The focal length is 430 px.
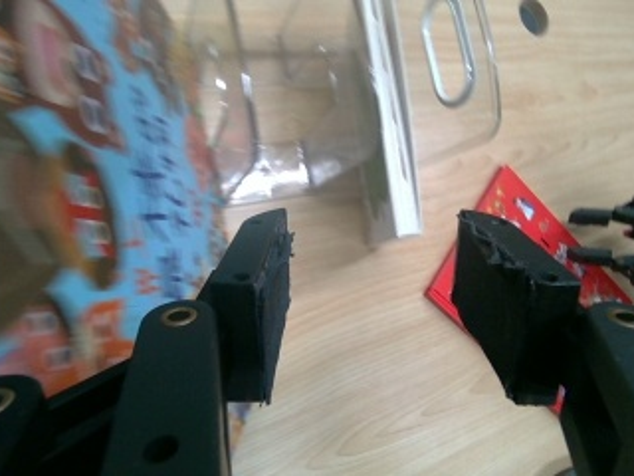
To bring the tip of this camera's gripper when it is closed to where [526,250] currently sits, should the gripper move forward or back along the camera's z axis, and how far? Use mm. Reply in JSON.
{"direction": "back", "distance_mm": 28}

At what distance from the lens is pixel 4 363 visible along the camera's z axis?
3.34 inches

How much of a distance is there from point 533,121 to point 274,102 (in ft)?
1.037

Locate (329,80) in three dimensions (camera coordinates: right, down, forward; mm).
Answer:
(12, -146, 398)

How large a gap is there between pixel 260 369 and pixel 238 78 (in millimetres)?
207

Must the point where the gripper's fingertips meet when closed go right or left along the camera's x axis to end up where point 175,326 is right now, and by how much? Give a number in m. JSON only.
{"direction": "left", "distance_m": 0.036}

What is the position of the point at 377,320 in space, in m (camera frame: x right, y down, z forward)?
(0.055, 0.074, 0.386)

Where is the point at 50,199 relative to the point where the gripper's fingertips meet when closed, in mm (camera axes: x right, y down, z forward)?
(-82, -12, 1)

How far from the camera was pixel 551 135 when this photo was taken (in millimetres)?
504

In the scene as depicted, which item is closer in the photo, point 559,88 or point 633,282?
point 633,282

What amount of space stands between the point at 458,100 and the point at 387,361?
8.99 inches

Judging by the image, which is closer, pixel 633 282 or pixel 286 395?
pixel 286 395

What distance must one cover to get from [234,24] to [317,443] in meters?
0.313

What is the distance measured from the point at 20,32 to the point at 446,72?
0.302 meters

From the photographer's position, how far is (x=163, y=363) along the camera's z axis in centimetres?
6.1

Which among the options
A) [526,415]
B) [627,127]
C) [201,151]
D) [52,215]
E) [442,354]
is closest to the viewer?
[52,215]

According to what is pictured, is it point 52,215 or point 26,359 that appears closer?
point 26,359

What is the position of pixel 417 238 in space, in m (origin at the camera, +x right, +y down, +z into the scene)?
(0.097, 0.001, 0.413)

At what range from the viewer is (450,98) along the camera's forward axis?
1.073 ft

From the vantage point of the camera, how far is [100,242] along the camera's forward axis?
133mm

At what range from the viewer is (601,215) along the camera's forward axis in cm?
45.5

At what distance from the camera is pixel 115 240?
0.472 feet

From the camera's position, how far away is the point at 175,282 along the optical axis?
0.635 ft

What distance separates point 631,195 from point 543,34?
23.8 centimetres

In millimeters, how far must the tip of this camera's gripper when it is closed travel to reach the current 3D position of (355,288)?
275

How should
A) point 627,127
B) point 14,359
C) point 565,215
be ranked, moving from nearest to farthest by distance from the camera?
point 14,359 < point 565,215 < point 627,127

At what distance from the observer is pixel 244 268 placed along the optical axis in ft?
0.264
